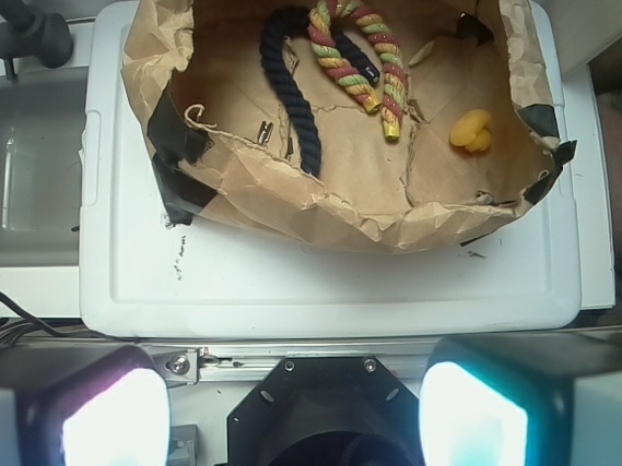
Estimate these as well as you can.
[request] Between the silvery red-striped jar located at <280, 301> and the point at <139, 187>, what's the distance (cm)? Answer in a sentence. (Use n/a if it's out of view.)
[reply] n/a
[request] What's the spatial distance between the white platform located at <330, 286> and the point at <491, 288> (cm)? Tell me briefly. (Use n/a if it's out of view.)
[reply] Roughly 13.3 centimetres.
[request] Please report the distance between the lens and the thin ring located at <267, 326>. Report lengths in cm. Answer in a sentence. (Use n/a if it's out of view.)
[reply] n/a
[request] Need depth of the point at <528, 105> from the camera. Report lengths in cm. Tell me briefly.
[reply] Estimated at 20.7 centimetres.
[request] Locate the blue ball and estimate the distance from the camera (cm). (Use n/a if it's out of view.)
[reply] n/a
